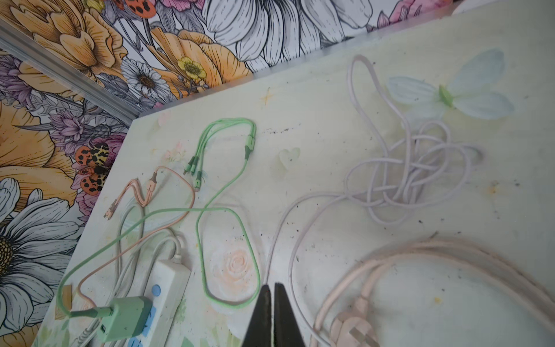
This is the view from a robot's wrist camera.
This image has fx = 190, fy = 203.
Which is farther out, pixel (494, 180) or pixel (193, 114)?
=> pixel (193, 114)
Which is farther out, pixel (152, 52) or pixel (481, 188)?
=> pixel (152, 52)
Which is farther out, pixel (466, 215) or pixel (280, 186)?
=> pixel (280, 186)
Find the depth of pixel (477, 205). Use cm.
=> 17.1
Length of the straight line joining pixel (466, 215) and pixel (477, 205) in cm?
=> 1.2
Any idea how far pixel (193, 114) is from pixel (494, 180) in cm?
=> 49.9
